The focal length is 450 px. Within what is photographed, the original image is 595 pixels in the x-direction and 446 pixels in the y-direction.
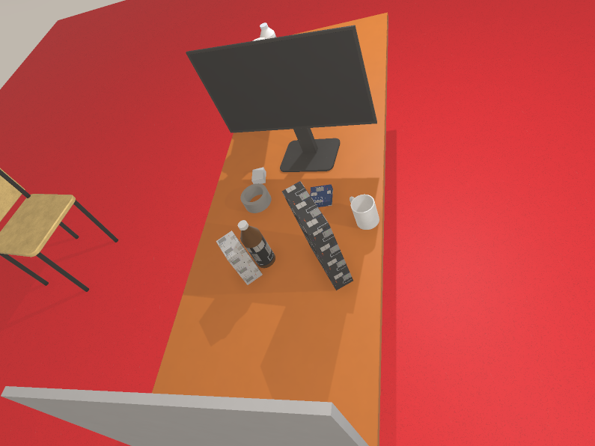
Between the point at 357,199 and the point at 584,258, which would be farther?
the point at 584,258

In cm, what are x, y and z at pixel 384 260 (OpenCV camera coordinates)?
(44.6, 19.0, 229.1)

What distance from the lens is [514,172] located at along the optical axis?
93.14 inches

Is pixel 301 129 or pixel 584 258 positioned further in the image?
pixel 584 258

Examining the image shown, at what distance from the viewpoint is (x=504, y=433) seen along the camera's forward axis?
167.5 cm

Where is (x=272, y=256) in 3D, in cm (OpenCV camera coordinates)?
(-8.1, 11.0, 147.0)

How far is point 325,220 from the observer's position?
1142 millimetres

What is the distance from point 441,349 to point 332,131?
3.433 feet

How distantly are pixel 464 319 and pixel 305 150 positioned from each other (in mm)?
1034

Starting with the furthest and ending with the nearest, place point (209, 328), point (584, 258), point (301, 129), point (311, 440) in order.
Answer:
point (584, 258), point (301, 129), point (209, 328), point (311, 440)

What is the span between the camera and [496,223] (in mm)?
2217

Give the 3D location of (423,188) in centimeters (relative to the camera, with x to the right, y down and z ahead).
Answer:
(70.5, -19.0, 248.8)

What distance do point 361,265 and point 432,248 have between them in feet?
3.283

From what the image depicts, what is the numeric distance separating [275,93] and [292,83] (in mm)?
82

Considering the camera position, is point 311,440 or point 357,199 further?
point 357,199

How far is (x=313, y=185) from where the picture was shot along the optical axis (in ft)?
5.384

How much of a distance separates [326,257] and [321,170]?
0.535 m

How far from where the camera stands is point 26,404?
946 mm

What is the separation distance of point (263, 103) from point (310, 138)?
0.222 m

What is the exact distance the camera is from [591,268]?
6.369 ft

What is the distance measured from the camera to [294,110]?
1564 millimetres

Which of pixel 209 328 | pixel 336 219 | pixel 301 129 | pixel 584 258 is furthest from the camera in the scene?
pixel 584 258

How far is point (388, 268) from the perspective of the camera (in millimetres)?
2256
